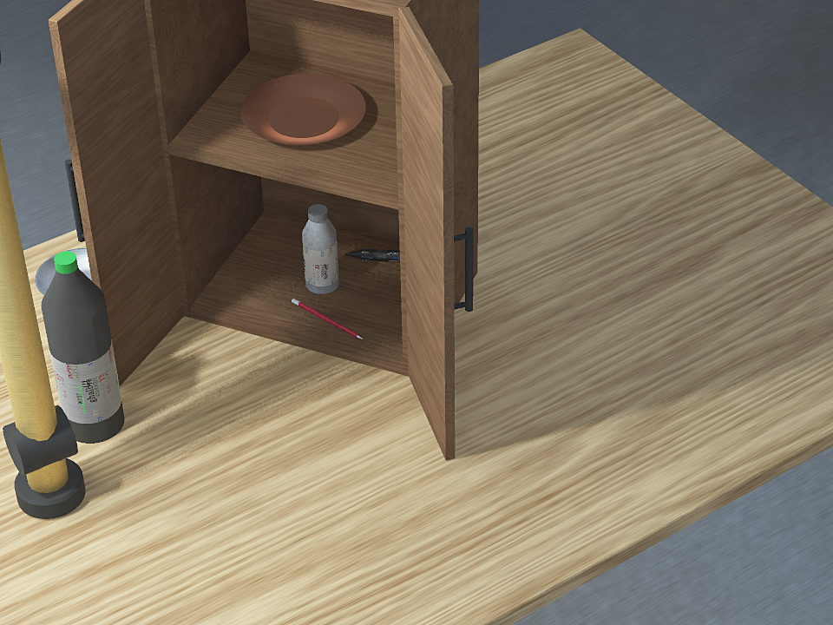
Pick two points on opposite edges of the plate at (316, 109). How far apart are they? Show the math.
Real size ≈ 18.3 cm
Edges: (240, 109), (365, 109)
Size in pixels = 365 − 240 = 125 px
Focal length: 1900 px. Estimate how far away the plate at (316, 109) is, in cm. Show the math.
Depth = focal length × real size / size in pixels = 1900 × 18.3 / 125 = 278.2 cm
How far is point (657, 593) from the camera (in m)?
3.516
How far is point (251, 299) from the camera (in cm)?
296.1
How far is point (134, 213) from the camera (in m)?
2.727
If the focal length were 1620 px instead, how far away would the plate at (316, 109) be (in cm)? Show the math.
Depth = focal length × real size / size in pixels = 1620 × 18.3 / 125 = 237.2 cm
